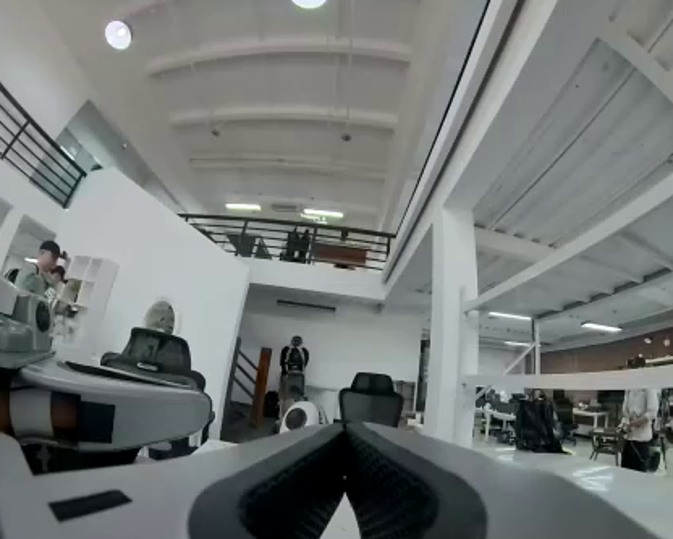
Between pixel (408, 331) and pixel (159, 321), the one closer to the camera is pixel (159, 321).
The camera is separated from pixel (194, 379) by 1.0 m.
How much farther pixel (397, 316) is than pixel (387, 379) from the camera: 3.0 m.
